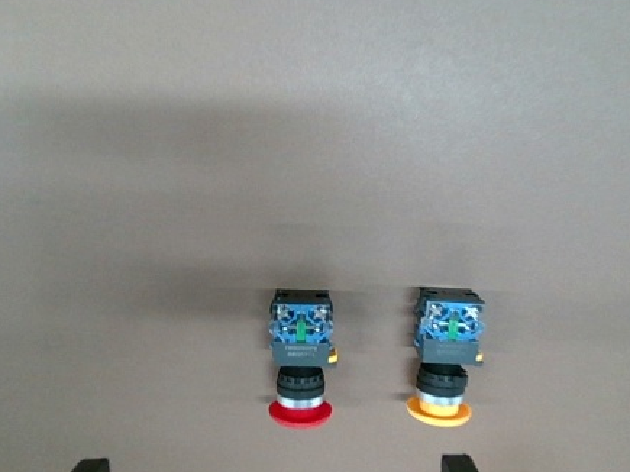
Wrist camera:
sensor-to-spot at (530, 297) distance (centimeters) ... 34
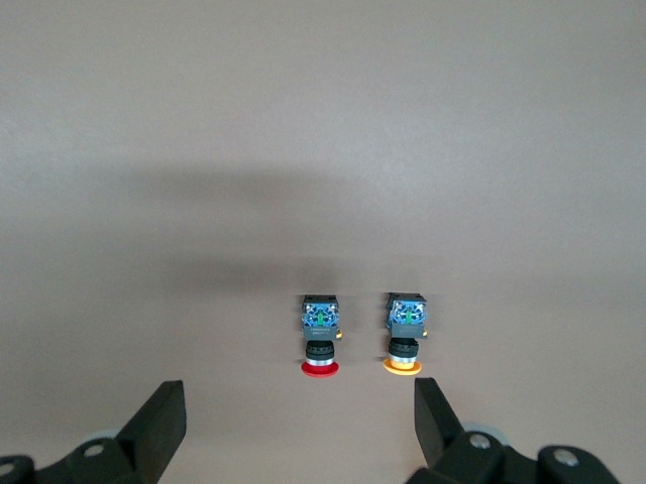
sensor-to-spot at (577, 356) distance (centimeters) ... 42
